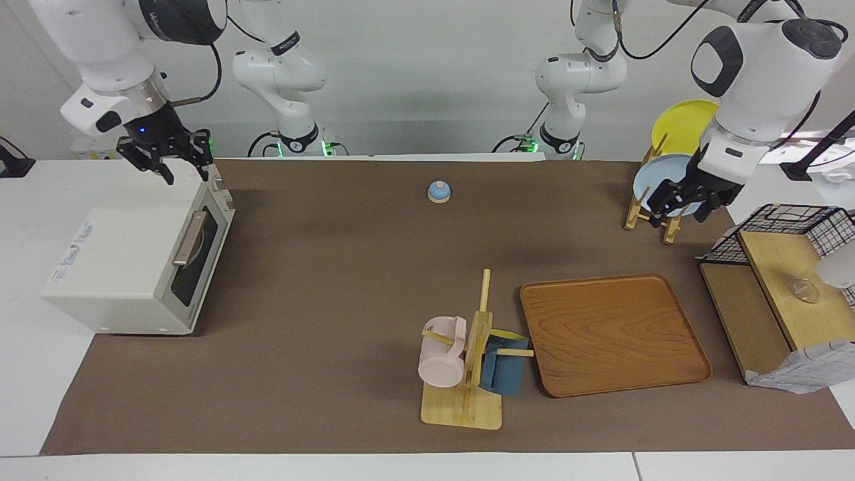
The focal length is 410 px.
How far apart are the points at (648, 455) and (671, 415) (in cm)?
10.0
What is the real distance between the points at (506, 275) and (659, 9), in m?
1.257
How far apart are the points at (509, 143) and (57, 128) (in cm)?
196.6
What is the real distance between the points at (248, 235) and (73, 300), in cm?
39.0
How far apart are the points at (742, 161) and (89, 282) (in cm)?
108.1
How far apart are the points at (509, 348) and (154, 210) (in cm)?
76.5
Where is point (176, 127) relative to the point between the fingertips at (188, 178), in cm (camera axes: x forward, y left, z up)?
-10.9, -4.6, 6.3
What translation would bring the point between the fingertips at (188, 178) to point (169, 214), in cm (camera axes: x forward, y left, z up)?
10.3, 9.9, -5.9
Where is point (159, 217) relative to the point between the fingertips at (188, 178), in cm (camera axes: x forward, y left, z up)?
9.7, 11.5, -6.5
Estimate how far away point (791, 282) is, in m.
0.835
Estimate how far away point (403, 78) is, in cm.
170.0
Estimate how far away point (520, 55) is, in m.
1.649
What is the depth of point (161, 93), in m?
0.588
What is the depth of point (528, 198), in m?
1.168
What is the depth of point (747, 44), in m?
0.548
